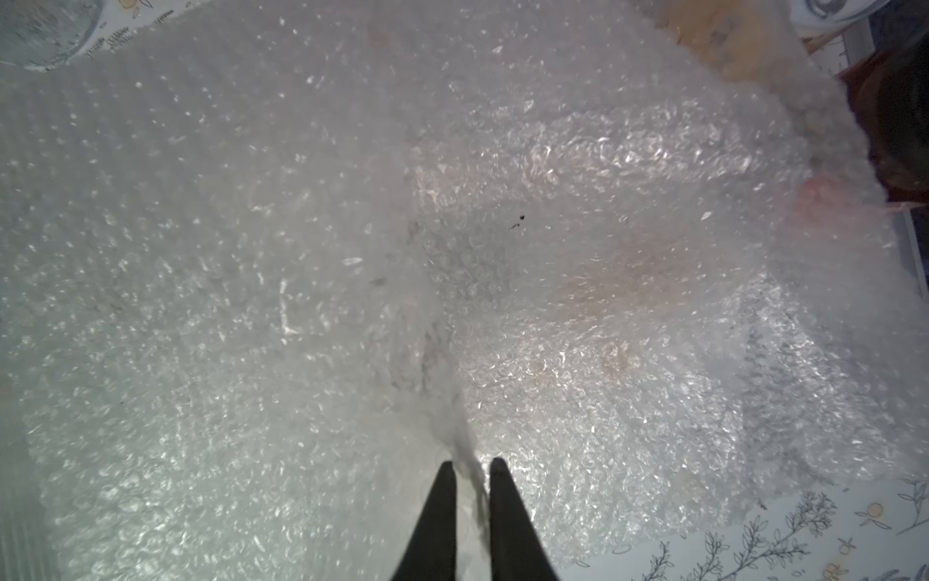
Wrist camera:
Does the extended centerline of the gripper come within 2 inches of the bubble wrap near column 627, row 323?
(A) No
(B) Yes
A
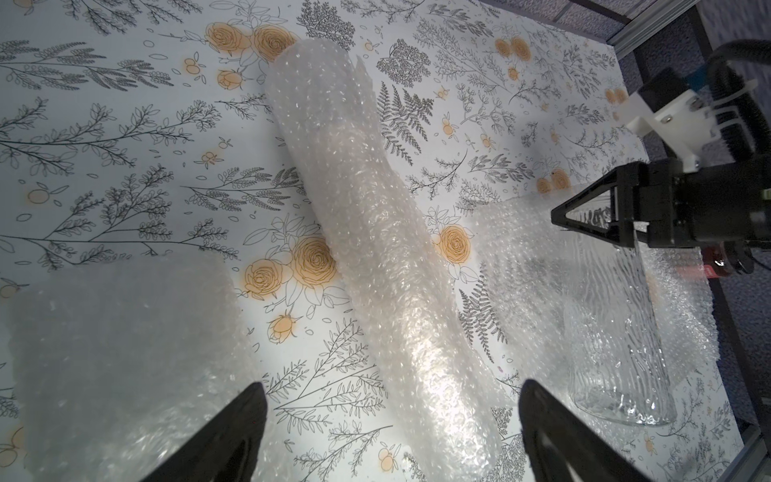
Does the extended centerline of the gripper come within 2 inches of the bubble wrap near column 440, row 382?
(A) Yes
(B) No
B
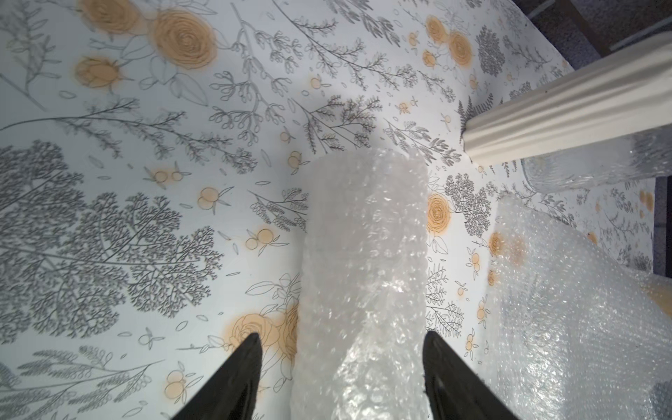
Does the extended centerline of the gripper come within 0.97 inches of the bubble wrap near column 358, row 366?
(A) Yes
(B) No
B
